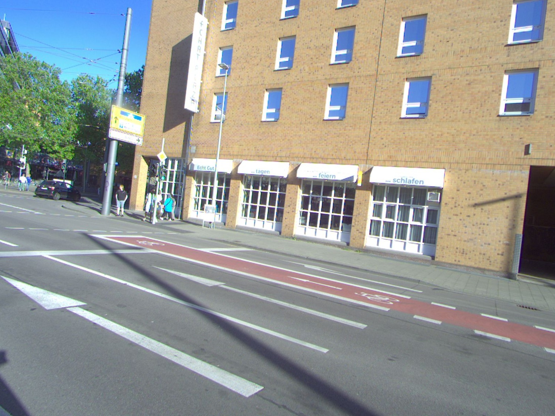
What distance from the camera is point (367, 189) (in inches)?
679

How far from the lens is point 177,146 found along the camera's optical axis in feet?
79.7

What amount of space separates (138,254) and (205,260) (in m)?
1.75

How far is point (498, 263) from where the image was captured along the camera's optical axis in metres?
14.3

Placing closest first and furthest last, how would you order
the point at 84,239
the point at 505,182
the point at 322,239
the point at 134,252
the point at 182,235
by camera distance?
1. the point at 134,252
2. the point at 84,239
3. the point at 505,182
4. the point at 182,235
5. the point at 322,239

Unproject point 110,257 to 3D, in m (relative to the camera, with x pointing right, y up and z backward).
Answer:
(-3.87, -1.11, -8.47)

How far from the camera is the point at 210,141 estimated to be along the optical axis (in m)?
22.6

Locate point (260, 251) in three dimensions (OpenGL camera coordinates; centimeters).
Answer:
(-70, -166, -1448)

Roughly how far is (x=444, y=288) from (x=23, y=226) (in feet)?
44.6

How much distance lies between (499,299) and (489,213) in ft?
17.6

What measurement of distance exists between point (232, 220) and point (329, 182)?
20.2ft

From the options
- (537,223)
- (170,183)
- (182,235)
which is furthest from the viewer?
(537,223)

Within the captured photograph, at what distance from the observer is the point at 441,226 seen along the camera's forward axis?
15.5m

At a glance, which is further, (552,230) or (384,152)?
(552,230)

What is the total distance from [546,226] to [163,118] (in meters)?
27.0

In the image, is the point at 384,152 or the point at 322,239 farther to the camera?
the point at 322,239

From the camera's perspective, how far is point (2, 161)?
7843 cm

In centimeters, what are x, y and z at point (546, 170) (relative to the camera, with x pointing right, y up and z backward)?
(1123, 149, -1516)

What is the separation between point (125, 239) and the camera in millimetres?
12348

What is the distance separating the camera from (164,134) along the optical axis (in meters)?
25.0

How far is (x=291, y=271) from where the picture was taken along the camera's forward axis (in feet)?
33.4

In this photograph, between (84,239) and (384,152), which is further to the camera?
(384,152)

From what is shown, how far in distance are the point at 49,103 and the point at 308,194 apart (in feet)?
173
